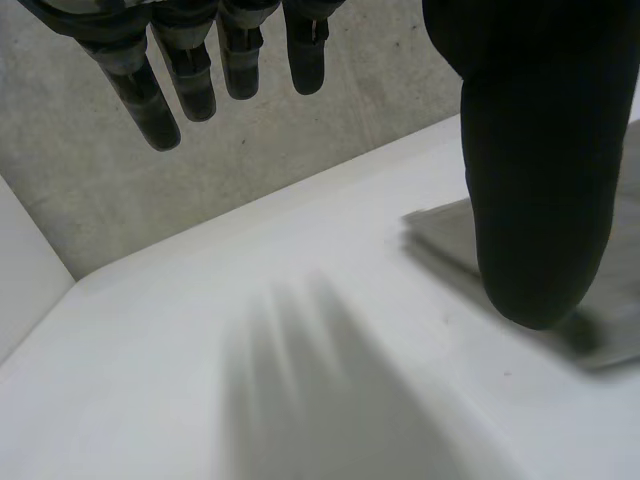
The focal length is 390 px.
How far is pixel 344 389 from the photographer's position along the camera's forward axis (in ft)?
0.66

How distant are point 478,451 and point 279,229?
0.37 metres

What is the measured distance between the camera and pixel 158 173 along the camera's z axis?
652mm

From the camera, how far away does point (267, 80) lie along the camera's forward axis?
645mm

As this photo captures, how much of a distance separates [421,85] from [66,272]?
689 mm

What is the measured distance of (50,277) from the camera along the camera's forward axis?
0.60m

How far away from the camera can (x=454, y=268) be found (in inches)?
10.41

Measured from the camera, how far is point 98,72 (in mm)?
589

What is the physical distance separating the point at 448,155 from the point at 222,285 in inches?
13.19

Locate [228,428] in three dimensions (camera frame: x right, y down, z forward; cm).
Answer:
(-4.9, 9.8, 20.6)

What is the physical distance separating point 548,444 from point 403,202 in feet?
0.99

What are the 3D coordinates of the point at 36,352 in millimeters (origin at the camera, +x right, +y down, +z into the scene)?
(-315, 121, 430)

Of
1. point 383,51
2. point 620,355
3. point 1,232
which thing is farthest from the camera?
point 383,51

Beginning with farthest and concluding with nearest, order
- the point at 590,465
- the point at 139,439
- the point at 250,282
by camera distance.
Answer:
1. the point at 250,282
2. the point at 139,439
3. the point at 590,465

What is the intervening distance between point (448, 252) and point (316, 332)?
113 mm

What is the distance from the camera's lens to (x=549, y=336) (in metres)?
0.18

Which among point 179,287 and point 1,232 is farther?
point 1,232

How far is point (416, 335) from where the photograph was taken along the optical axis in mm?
218

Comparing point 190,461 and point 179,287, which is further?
point 179,287

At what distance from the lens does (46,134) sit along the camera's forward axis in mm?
599

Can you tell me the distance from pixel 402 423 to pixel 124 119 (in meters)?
0.63

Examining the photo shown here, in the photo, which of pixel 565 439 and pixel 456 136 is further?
pixel 456 136

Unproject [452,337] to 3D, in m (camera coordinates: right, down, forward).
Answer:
(0.069, 0.049, 0.205)
